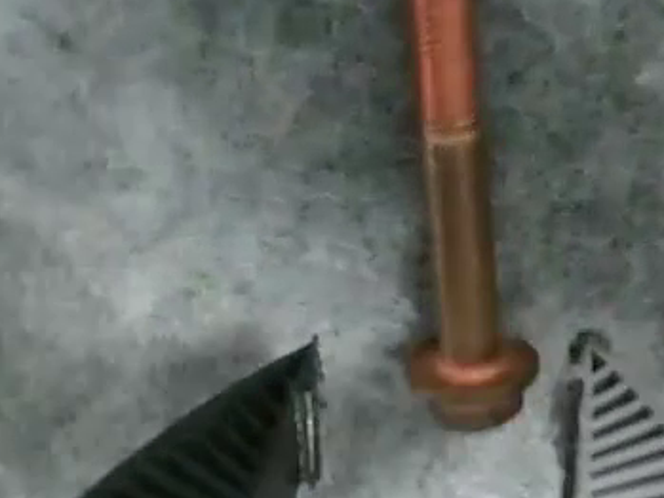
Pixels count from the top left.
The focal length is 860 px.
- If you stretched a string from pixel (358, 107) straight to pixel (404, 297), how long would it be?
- Approximately 3.5 centimeters.
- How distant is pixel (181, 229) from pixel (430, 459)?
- Approximately 6.6 centimeters.
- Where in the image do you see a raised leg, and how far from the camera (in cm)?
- There isn't a raised leg in this view.
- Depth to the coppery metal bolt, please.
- Approximately 12.8 centimeters.
